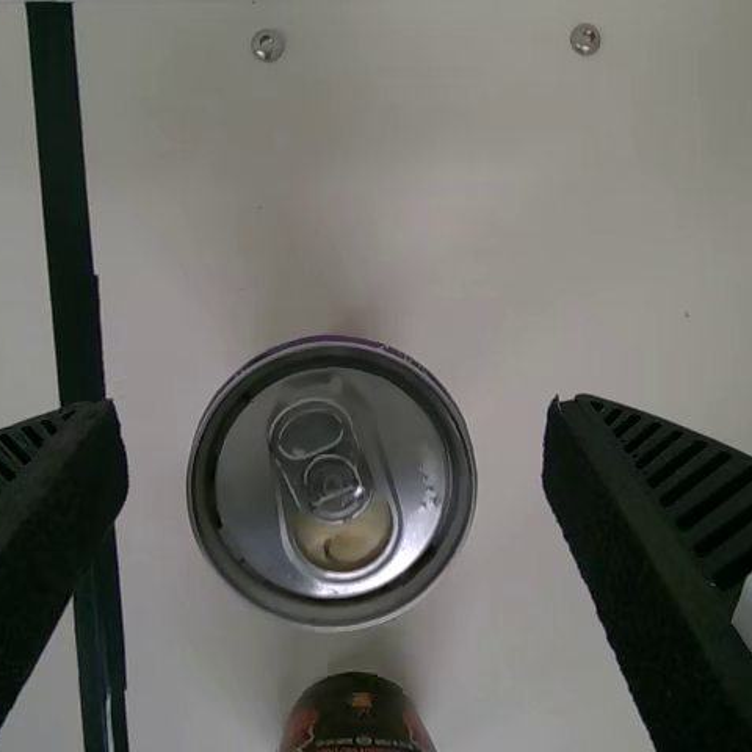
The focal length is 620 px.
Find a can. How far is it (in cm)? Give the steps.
Location: (354, 712)
Opposite edges: (292, 712), (415, 712)
Apparent span = 415 - 292 = 123 px
True span ~ 5.1 cm
Distance = focal length * true span / apparent span = 620 * 5.1 / 123 = 25.7 cm
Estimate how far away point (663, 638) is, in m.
0.069
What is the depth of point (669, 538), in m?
0.076
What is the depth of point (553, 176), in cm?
27.1
